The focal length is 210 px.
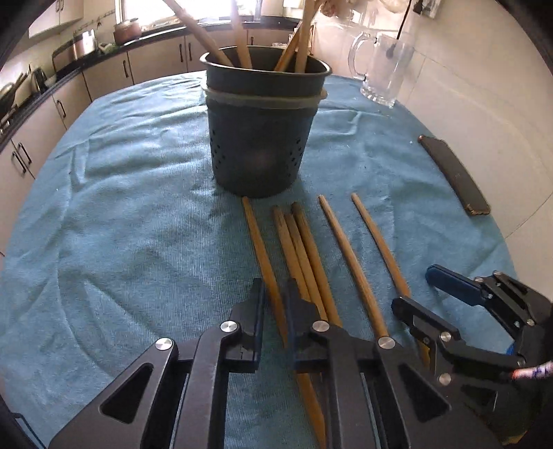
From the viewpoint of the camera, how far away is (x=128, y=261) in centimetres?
12.6

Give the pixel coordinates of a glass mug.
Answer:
(384, 69)

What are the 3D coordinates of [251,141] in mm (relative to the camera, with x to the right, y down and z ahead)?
(-14, -54, 120)

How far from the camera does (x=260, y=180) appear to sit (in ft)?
0.492

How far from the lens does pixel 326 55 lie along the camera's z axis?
0.758m

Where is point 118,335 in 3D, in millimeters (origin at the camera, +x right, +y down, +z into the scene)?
(-102, 69, 98)

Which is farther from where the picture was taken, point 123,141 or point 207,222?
point 123,141

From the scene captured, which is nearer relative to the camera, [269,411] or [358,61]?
[269,411]

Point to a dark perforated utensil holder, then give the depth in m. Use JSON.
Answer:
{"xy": [259, 138], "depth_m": 0.118}

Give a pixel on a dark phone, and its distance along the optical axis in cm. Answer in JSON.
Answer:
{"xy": [453, 173], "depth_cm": 22.8}

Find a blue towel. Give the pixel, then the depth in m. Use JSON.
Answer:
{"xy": [138, 207], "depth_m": 0.150}

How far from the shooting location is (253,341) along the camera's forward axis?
0.073 m

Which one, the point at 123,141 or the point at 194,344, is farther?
the point at 123,141

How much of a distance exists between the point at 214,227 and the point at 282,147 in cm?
7.3

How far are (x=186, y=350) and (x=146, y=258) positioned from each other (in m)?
0.088

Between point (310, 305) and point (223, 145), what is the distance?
0.109m

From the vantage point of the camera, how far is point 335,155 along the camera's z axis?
210 millimetres

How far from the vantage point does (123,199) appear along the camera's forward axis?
5.99 inches

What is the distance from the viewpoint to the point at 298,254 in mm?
143

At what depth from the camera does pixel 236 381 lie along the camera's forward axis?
97 millimetres

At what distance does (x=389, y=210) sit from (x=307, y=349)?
15.6cm
